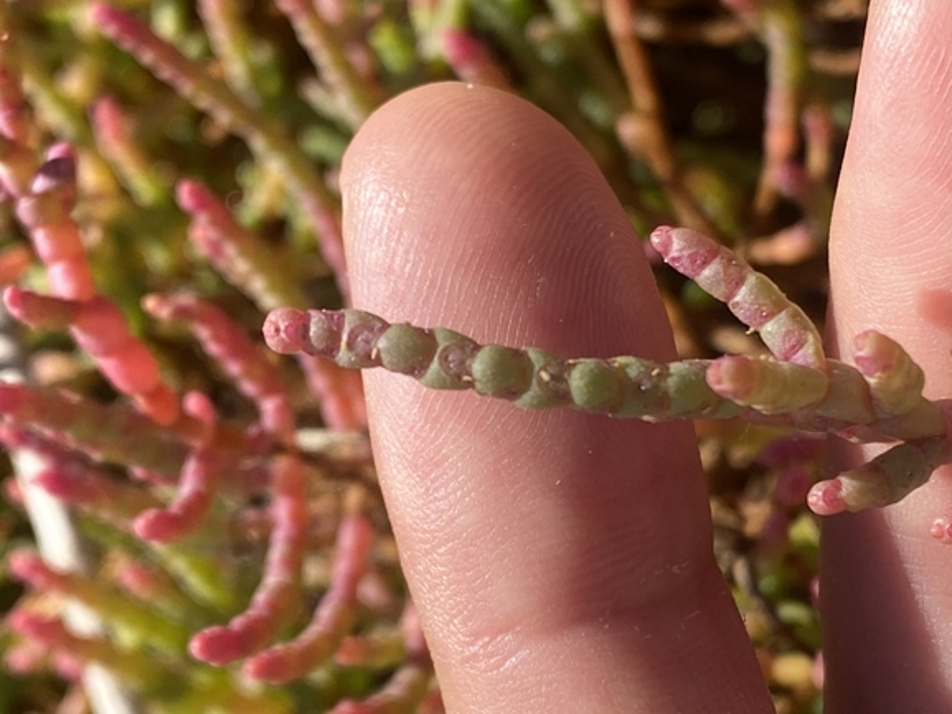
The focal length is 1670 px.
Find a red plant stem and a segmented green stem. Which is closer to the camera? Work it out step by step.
Red plant stem: pixel (273, 579), depth ≈ 11.0 cm
Segmented green stem: pixel (502, 368), depth ≈ 8.0 cm
Compare the depths: 8.0 < 11.0
Closer: segmented green stem
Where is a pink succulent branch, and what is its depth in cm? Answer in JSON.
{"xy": [266, 294], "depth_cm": 11.6}
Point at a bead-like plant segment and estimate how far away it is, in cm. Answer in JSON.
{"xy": [743, 294], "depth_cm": 8.4}
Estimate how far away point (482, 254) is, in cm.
10.0
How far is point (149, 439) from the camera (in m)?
0.11
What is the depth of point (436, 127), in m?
0.10
